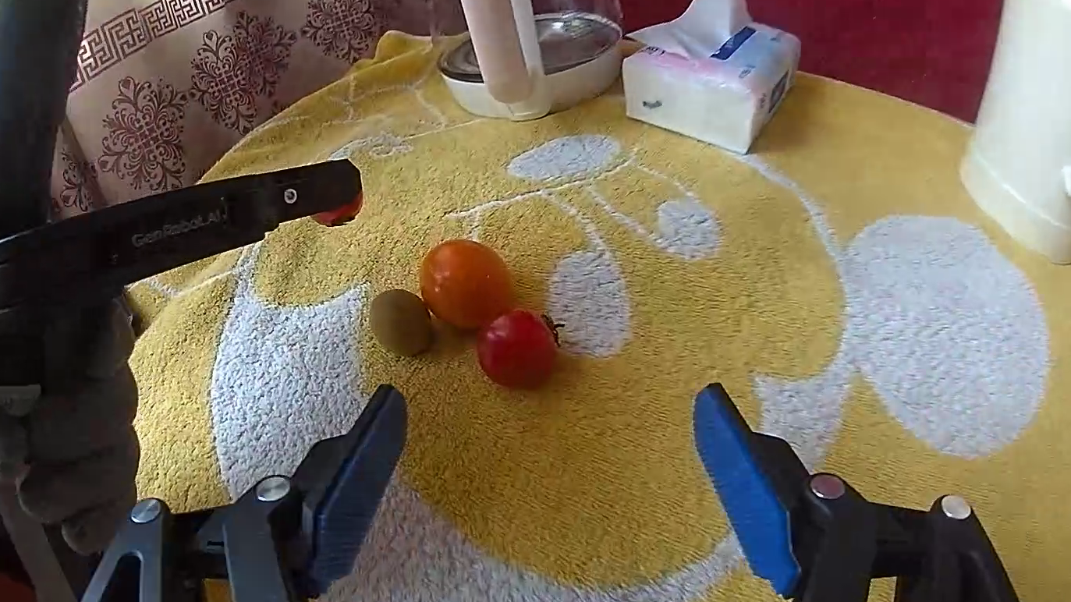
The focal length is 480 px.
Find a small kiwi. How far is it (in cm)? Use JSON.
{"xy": [397, 315], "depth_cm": 18.9}
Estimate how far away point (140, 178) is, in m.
0.385
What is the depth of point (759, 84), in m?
0.252
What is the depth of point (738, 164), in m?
0.264
